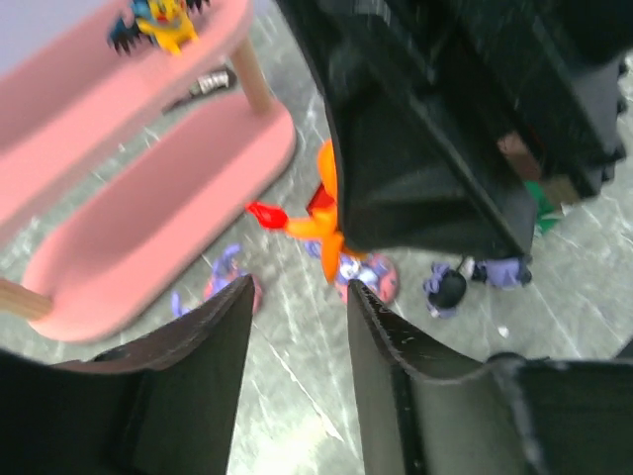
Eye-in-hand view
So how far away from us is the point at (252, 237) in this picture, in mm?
456

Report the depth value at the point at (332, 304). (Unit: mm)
396

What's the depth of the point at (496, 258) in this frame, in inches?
4.3

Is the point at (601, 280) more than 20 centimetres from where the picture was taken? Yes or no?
Yes

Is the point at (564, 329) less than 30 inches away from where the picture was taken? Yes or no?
Yes

